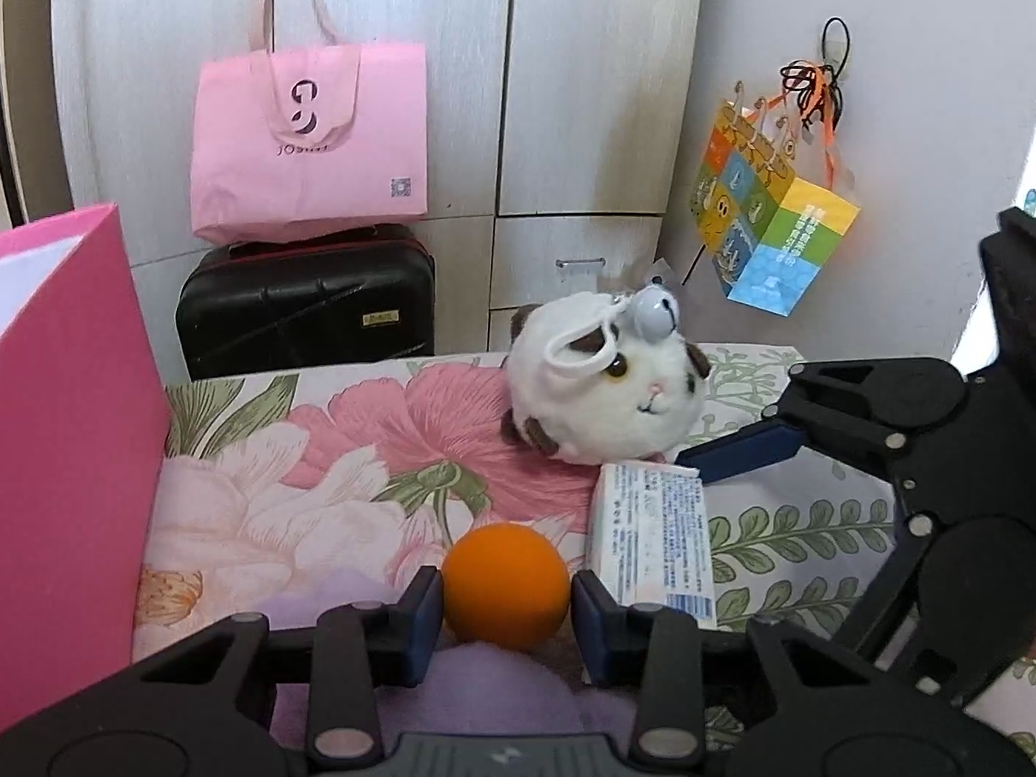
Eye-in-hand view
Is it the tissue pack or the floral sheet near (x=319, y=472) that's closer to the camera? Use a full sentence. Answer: Of the floral sheet and the tissue pack, the one nearer the lens is the tissue pack.
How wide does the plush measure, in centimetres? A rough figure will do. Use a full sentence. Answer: The span of the plush from edge to edge is 8 cm.
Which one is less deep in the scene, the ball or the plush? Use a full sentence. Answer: Looking at the ball and the plush, the camera sits closer to the ball.
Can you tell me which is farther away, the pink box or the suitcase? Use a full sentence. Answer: Given the pink box and the suitcase, the farther one from the lens is the suitcase.
